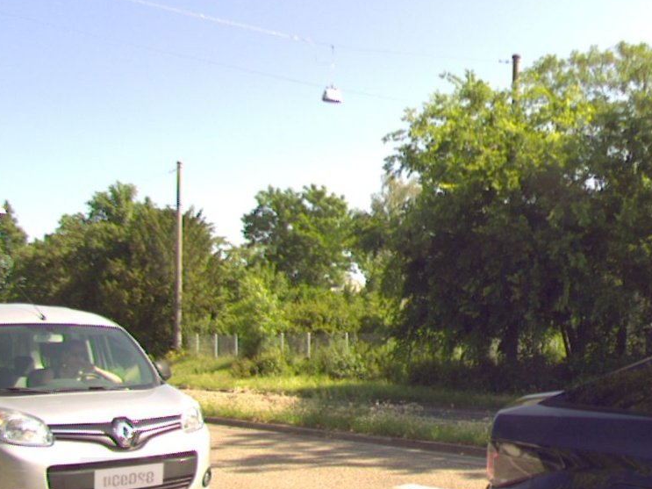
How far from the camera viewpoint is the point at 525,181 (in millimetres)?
22807

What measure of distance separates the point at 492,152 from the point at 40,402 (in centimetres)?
1740

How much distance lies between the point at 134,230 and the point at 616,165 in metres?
39.0

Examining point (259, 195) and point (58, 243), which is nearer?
point (58, 243)

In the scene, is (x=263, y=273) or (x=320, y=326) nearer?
(x=320, y=326)

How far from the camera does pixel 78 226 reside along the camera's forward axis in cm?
6273

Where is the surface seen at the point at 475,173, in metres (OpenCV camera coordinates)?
(3.70, -1.73, 21.59)

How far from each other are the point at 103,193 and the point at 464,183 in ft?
142

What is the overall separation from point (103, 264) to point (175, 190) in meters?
8.31

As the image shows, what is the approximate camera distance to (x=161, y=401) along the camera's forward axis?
725 cm

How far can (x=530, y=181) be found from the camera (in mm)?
23165

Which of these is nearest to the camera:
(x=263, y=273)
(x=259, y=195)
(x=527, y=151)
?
(x=527, y=151)

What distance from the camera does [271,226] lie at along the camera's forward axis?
6453 centimetres

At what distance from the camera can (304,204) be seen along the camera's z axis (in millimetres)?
65904

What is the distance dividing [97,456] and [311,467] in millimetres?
4226

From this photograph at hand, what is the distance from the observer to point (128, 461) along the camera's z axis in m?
6.70

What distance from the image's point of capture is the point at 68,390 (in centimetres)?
719

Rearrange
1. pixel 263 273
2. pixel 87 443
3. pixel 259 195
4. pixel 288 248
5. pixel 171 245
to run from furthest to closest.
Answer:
pixel 259 195 > pixel 288 248 > pixel 263 273 > pixel 171 245 > pixel 87 443

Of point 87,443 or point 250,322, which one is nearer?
point 87,443

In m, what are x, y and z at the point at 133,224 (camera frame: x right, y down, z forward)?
(-11.58, -1.09, 57.73)

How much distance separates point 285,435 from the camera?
13810 millimetres

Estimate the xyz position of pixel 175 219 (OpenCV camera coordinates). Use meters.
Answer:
(-8.01, -1.24, 50.92)

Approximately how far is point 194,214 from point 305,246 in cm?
1254
